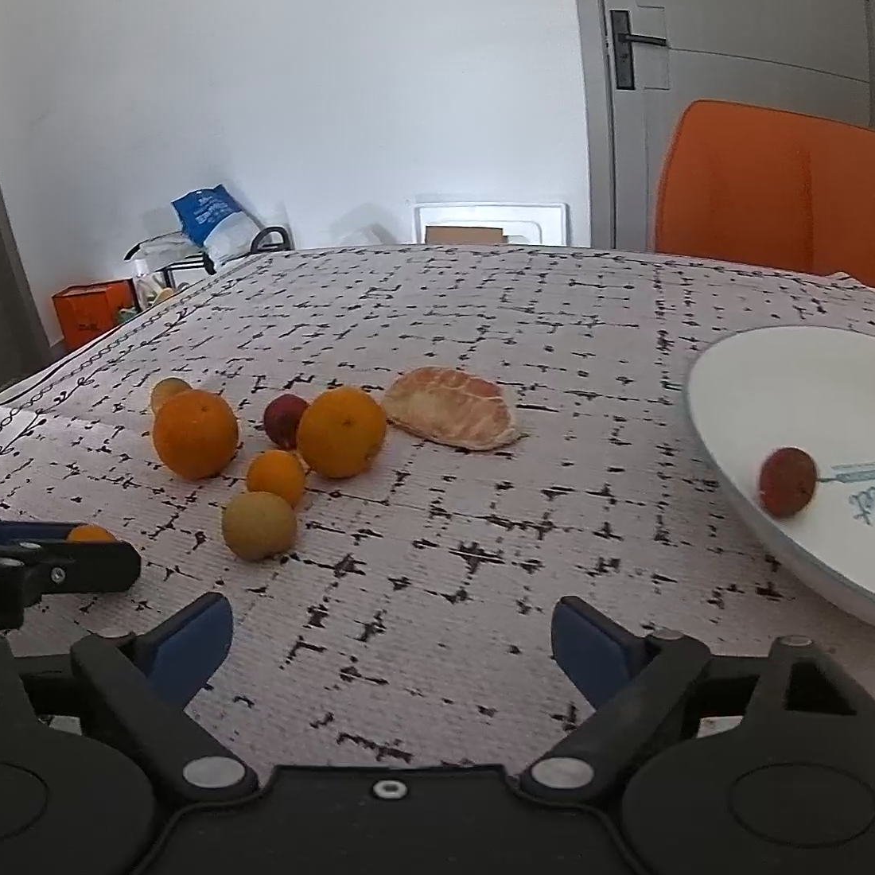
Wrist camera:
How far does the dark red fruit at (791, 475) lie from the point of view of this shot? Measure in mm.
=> 183 millimeters or so.
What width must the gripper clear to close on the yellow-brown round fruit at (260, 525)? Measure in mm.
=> Just about 28 millimeters.
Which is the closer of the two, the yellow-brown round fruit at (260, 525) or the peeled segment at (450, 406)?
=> The yellow-brown round fruit is in front.
